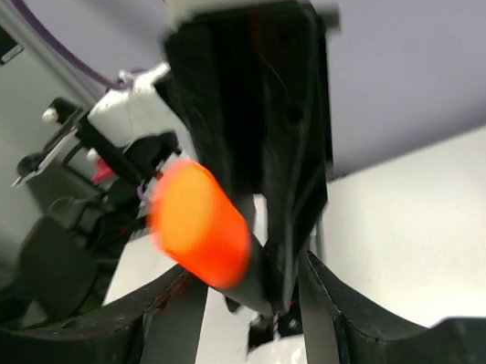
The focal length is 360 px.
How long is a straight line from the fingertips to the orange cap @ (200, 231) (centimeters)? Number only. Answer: 6.6
